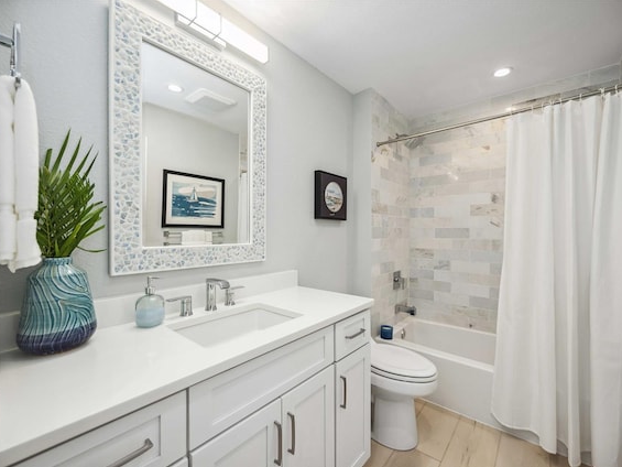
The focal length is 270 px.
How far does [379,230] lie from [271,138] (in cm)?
113

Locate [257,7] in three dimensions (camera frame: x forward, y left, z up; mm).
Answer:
(1399, 272, 1152)

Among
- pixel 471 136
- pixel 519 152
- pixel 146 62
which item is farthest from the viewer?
pixel 471 136

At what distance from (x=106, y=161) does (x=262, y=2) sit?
3.56 ft

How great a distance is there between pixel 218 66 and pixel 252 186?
59cm

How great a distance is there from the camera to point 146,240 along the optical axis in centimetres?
112

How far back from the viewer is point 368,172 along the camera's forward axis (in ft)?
7.03

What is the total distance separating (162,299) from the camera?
1059 millimetres

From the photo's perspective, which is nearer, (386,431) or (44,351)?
(44,351)

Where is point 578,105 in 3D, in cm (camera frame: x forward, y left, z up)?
(151, -152, 73)

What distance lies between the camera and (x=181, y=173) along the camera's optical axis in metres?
1.22

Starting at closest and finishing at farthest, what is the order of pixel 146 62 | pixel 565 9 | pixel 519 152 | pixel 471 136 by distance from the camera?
pixel 146 62, pixel 565 9, pixel 519 152, pixel 471 136

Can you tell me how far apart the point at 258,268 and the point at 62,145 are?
3.09ft

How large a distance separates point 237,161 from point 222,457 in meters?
1.20

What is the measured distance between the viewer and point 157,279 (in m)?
1.14

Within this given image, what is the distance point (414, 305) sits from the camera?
268cm

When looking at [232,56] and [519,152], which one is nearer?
[232,56]

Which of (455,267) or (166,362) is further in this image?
(455,267)

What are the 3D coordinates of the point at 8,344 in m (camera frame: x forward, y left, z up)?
(0.81, 0.87, -0.32)

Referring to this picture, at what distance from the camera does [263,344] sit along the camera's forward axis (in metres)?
0.86

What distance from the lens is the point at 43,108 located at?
0.90 meters

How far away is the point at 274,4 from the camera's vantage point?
1.39 m

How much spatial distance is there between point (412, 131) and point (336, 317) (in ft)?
7.61
